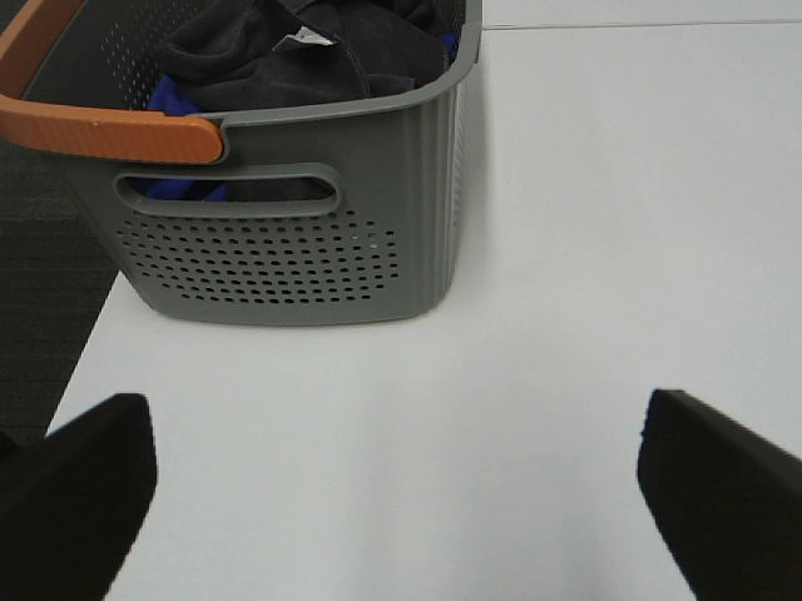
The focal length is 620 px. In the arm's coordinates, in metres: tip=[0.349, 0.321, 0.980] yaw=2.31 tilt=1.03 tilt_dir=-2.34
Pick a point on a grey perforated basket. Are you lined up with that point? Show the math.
Grey perforated basket: at (302, 257)
Where the gripper would land if it went straight down: below the image
Gap right in the image: about -0.070 m
Gap up in the image: about 0.189 m
Image right, in the arm's axes = (cos(yaw), sin(yaw)) = (cos(2.31), sin(2.31)) = (-0.674, 0.739)
Image up, in the arm's axes = (-sin(yaw), cos(yaw)) = (-0.739, -0.674)
Move = gap right * image right + gap up * image up = -0.070 * (-0.674, 0.739) + 0.189 * (-0.739, -0.674) = (-0.092, -0.179) m
New position = tip + move = (0.349, 0.321) + (-0.092, -0.179) = (0.257, 0.142) m
Distance to move = sqrt((-0.092)^2 + (-0.179)^2) = 0.201 m
Lined up (within 0.02 m)? 0.201 >= 0.02, so no
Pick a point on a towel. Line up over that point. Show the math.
Towel: at (295, 56)
Where the gripper would land if it went straight down: below the image
Gap right in the image: about -0.083 m
Gap up in the image: about 0.342 m
Image right, in the arm's axes = (cos(yaw), sin(yaw)) = (cos(2.31), sin(2.31)) = (-0.674, 0.739)
Image up, in the arm's axes = (-sin(yaw), cos(yaw)) = (-0.739, -0.674)
Move = gap right * image right + gap up * image up = -0.083 * (-0.674, 0.739) + 0.342 * (-0.739, -0.674) = (-0.197, -0.292) m
New position = tip + move = (0.349, 0.321) + (-0.197, -0.292) = (0.152, 0.029) m
Distance to move = sqrt((-0.197)^2 + (-0.292)^2) = 0.352 m
Lined up before moving (within 0.02 m)? 0.352 >= 0.02, so no
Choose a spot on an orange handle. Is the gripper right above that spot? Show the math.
Orange handle: at (107, 125)
Where the gripper would land if it went straight down: below the image
Gap right in the image: about -0.141 m
Gap up in the image: about 0.185 m
Image right, in the arm's axes = (cos(yaw), sin(yaw)) = (cos(2.31), sin(2.31)) = (-0.674, 0.739)
Image up, in the arm's axes = (-sin(yaw), cos(yaw)) = (-0.739, -0.674)
Move = gap right * image right + gap up * image up = -0.141 * (-0.674, 0.739) + 0.185 * (-0.739, -0.674) = (-0.042, -0.229) m
New position = tip + move = (0.349, 0.321) + (-0.042, -0.229) = (0.307, 0.092) m
Distance to move = sqrt((-0.042)^2 + (-0.229)^2) = 0.233 m
Lined up (within 0.02 m)? 0.233 >= 0.02, so no
